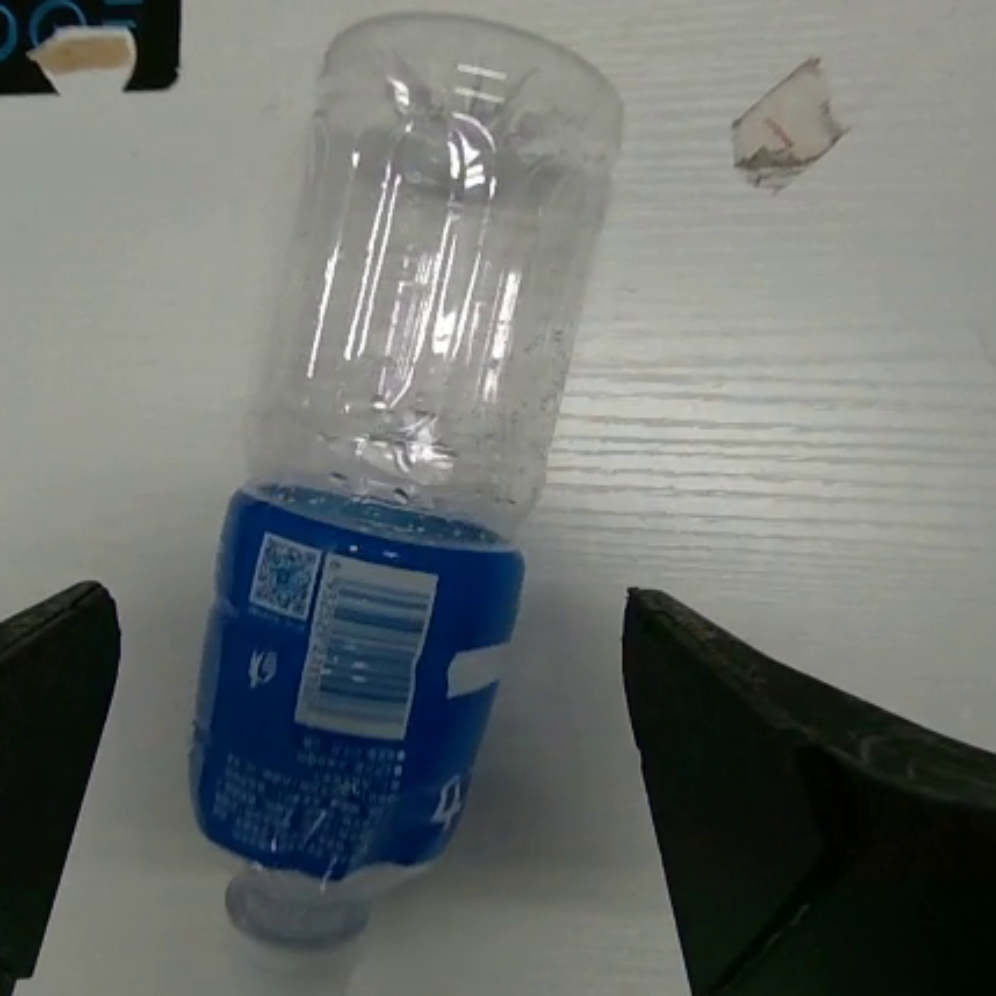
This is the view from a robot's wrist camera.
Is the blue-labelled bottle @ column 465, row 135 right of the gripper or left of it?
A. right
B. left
A.
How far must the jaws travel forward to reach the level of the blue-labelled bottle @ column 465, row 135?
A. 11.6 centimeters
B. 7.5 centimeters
A.
